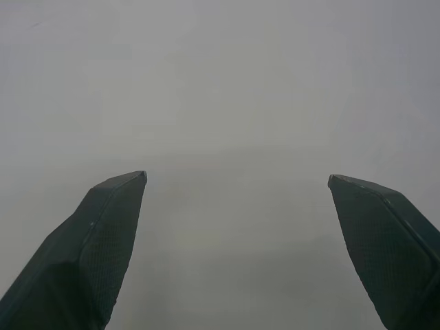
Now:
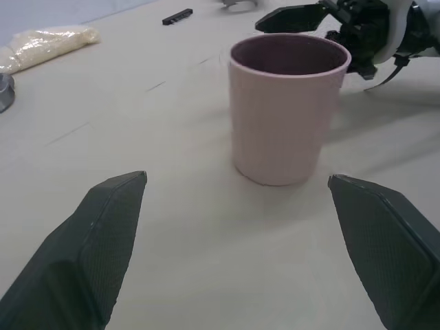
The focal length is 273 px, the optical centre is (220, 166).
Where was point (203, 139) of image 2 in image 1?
out of view
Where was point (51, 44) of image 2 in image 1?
out of view
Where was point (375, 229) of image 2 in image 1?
on the gripper
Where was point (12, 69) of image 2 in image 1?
out of view
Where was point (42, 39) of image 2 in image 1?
out of view
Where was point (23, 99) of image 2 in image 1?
out of view
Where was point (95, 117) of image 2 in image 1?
out of view
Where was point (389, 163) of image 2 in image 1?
out of view
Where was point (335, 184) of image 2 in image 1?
on the gripper
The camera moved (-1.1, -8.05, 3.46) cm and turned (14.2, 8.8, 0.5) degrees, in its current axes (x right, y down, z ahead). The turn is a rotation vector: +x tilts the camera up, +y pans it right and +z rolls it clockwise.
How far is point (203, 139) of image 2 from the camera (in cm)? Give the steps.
Match in image 1: out of view, so can't triangulate
Estimated depth ≈ 26.9 cm
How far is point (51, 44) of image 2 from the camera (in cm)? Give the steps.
Match in image 1: out of view, so can't triangulate
Estimated depth ≈ 45.9 cm
